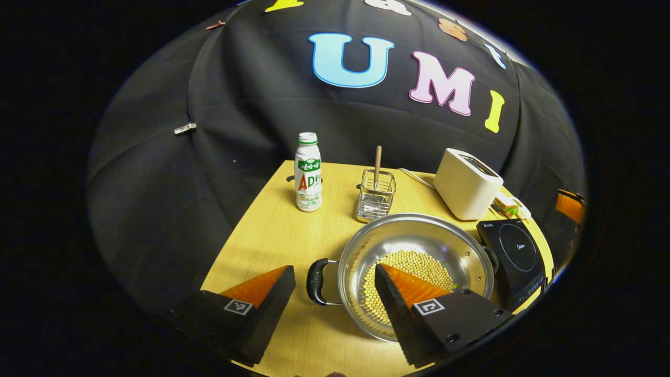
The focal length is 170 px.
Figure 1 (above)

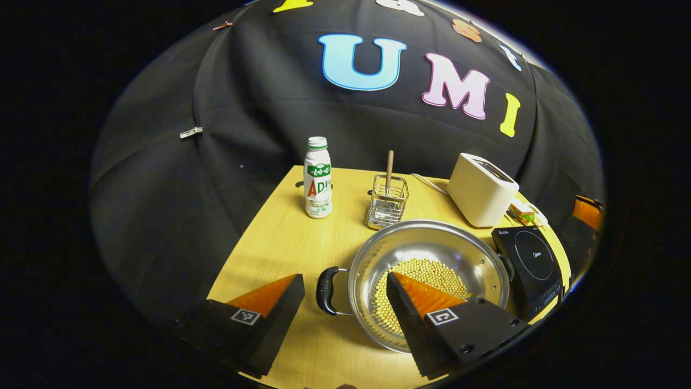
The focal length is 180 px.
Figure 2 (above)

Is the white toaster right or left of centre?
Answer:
right
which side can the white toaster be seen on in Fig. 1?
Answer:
right
